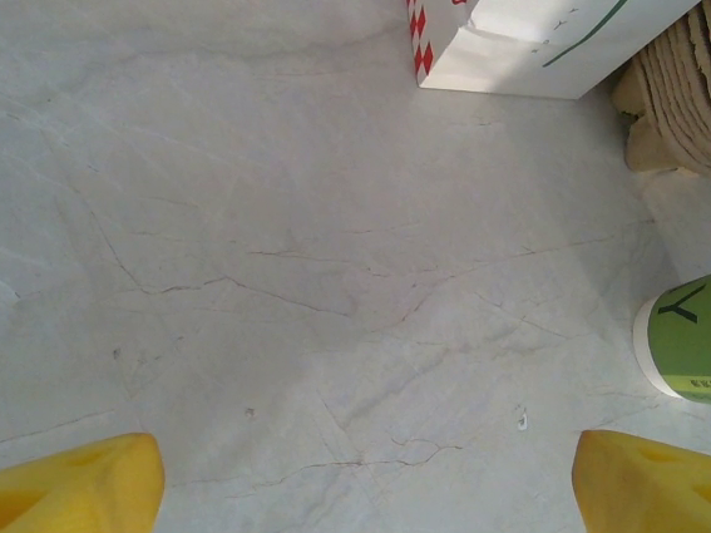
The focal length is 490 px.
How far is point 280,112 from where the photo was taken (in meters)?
0.254

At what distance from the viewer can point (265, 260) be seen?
23.2 cm

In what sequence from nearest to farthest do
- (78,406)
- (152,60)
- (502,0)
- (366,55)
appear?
(78,406) → (502,0) → (152,60) → (366,55)

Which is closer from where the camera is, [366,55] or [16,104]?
[16,104]

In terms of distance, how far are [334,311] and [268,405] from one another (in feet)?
0.171

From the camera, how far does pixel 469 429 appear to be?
0.239m

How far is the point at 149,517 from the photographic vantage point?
9.0 centimetres

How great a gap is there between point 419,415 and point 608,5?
209 mm

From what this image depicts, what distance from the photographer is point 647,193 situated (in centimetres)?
31.2

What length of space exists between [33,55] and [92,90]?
0.029 metres

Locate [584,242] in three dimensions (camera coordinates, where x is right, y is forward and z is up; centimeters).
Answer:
(13.6, 28.8, 1.4)

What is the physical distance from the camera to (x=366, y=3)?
0.941ft

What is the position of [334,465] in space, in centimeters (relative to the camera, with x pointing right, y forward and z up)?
(-0.9, 21.7, -8.9)

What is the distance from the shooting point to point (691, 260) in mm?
309

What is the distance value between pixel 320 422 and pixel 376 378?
0.109 feet

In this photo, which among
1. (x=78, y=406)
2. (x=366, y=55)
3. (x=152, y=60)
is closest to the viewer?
(x=78, y=406)

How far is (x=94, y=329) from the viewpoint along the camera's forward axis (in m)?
0.205

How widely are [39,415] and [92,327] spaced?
3.8 cm

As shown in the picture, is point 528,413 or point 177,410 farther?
point 528,413

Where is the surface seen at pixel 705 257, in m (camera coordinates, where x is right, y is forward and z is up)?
(0.227, 0.313, 0.006)

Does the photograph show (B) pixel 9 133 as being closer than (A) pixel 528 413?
Yes

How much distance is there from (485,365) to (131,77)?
22.4 cm

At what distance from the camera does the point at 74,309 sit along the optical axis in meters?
0.204
